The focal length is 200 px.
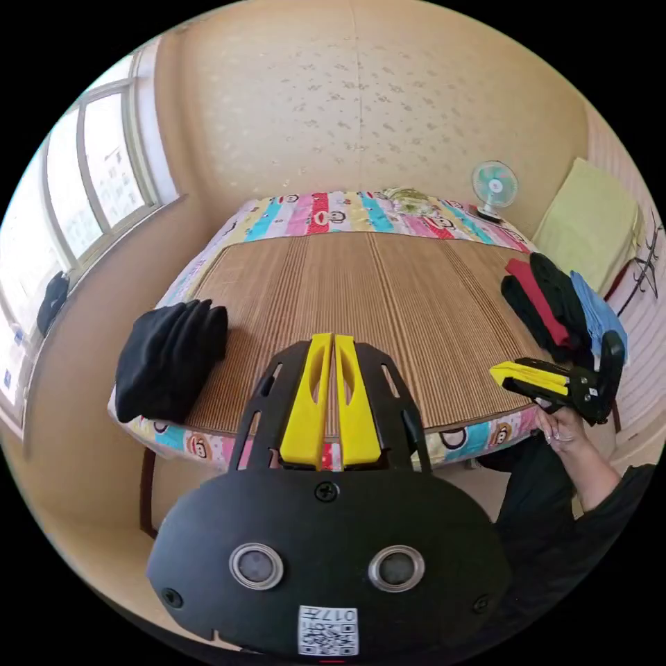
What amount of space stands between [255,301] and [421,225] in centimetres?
97.0

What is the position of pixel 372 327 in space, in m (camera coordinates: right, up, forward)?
(0.098, 0.035, 0.514)

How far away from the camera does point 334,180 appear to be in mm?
1212

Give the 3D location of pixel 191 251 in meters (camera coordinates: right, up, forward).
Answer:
(-1.175, 0.731, 1.251)

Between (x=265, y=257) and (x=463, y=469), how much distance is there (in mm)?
1483

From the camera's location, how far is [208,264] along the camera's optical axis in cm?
74.8

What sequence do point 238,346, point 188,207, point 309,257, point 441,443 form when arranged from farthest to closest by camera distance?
point 188,207
point 309,257
point 238,346
point 441,443

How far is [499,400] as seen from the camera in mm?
372

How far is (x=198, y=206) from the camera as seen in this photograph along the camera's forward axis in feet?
3.85

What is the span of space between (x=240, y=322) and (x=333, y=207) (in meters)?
0.97

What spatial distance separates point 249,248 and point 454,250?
0.97m

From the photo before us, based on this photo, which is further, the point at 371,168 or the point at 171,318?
the point at 371,168

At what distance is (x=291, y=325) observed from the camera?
1.744 ft

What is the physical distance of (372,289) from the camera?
60.1cm

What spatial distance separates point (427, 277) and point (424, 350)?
323 mm

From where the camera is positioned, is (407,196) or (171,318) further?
(407,196)

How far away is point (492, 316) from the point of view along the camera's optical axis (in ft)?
1.74

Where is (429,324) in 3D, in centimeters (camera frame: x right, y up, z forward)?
(26.4, 4.7, 51.5)

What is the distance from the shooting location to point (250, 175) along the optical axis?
3.707 feet

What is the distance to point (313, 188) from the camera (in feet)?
4.14

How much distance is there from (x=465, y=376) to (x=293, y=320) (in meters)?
0.48

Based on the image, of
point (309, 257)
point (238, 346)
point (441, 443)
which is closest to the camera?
point (441, 443)

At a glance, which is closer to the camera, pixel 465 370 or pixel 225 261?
pixel 465 370
